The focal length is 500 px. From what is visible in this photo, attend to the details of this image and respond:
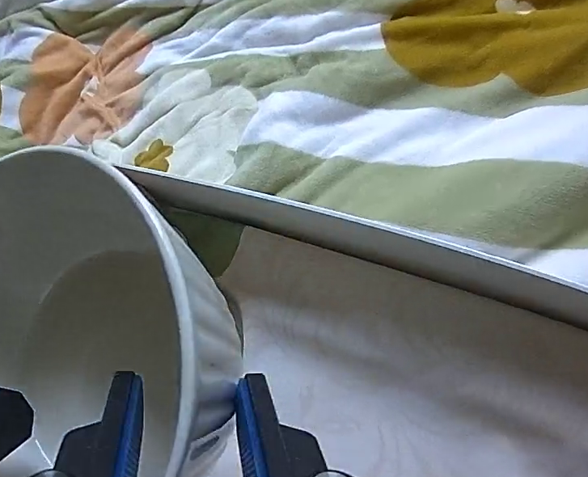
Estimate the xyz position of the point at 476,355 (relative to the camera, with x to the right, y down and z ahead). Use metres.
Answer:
(0.069, 0.041, 0.173)

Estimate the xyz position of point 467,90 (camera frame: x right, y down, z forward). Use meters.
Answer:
(0.164, -0.134, 0.426)

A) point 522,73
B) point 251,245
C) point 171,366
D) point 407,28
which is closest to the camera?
point 171,366

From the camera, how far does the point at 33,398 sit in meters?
0.149

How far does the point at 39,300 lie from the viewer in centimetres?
15.2

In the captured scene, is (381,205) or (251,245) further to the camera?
(381,205)

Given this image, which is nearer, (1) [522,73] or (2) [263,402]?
(2) [263,402]

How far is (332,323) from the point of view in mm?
203

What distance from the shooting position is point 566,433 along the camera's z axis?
0.150 m

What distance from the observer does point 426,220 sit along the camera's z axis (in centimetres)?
38.6

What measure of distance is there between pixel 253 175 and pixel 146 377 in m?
0.351

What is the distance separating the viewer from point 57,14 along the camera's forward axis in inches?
27.23

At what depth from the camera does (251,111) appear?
20.71 inches

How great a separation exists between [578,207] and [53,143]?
0.669 m

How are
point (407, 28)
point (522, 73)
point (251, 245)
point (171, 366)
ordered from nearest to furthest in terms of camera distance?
point (171, 366) → point (251, 245) → point (522, 73) → point (407, 28)

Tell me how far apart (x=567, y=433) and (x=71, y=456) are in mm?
161

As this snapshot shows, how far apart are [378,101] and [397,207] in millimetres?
123

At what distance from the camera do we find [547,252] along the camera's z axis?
0.342 meters

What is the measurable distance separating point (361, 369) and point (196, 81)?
47.9 centimetres

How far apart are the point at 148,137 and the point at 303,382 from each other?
461 mm

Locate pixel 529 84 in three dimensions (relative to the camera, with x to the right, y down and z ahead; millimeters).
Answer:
(219, -138, 400)

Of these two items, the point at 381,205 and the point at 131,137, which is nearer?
the point at 381,205

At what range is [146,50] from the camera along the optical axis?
654mm
